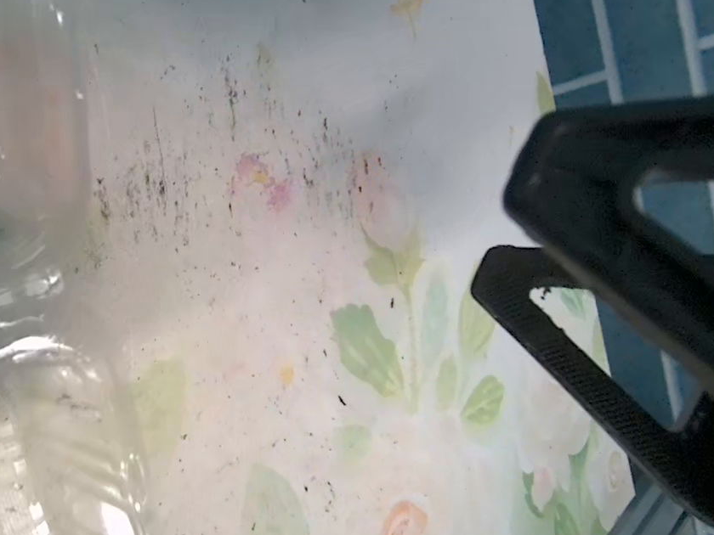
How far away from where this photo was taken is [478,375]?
1.025 feet

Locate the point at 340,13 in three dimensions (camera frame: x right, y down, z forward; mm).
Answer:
(-9, -100, 250)

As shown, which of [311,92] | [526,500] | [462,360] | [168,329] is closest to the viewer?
[168,329]

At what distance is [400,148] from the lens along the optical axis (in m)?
0.276

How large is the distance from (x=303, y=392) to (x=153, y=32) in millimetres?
135

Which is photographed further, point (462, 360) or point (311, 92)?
point (462, 360)

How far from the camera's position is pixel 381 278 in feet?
0.858

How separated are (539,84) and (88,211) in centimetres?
28.8

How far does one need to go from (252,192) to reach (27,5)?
95 millimetres

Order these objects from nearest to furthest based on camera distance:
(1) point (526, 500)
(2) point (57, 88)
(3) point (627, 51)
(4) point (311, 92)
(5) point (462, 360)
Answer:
(2) point (57, 88) < (4) point (311, 92) < (5) point (462, 360) < (1) point (526, 500) < (3) point (627, 51)

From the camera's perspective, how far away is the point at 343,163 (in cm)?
24.8

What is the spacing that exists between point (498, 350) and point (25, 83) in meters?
0.258

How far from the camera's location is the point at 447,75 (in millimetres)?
305

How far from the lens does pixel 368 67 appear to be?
262 millimetres

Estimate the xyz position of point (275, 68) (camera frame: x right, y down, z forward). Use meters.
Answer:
(-0.033, -0.072, 0.222)

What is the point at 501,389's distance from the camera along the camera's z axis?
327 millimetres

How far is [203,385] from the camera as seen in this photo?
0.190m

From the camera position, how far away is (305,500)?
22.3 cm

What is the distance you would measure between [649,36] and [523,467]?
257 mm

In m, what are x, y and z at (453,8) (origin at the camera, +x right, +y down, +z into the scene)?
(0.043, -0.121, 0.312)

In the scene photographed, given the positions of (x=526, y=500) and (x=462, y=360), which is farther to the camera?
(x=526, y=500)

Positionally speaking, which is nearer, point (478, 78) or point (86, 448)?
point (86, 448)

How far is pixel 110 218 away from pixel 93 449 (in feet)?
0.220
